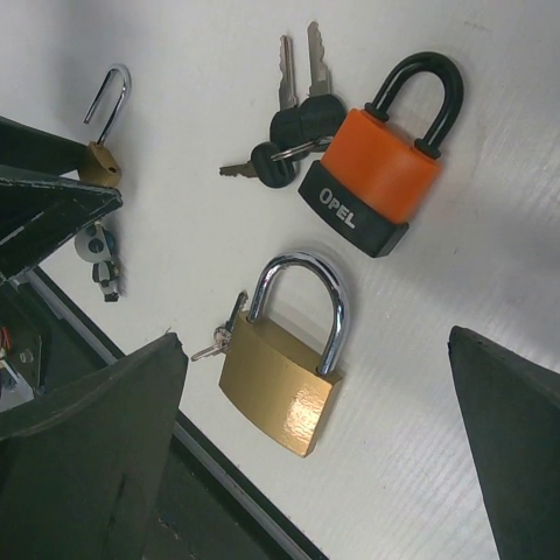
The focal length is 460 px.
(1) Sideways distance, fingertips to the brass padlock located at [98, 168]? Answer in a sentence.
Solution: In the left-right direction, the brass padlock located at [98, 168] is displaced from the claw by 14.1 cm to the left.
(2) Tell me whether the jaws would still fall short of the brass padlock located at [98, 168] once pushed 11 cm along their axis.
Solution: Yes
